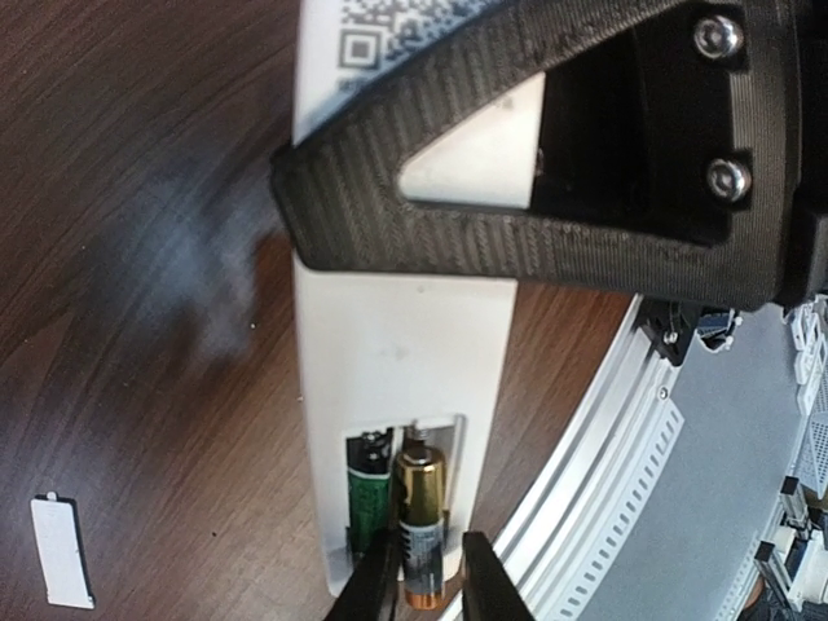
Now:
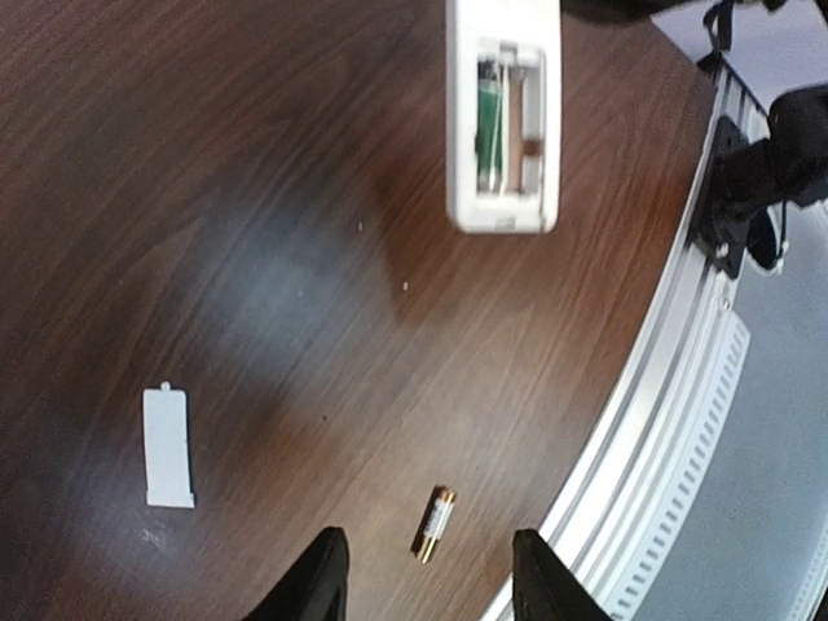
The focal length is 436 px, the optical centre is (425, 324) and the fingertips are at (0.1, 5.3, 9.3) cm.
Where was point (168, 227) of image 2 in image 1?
[39, 316]
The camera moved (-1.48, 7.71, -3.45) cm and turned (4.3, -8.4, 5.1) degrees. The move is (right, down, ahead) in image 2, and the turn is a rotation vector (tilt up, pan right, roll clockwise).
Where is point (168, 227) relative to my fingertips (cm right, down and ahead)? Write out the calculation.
In image 1: (39, 316)
Lens distortion: too large to triangulate
Depth by eye ≈ 20.8 cm
Right of the camera ≈ -14.1 cm
Down from the camera ≈ -5.3 cm
From the fingertips = (right, down, depth) - fingertips = (-14.1, -5.3, 20.8) - (0.1, 5.3, 9.3) = (-14.2, -10.6, 11.5) cm
Between the fingers? no
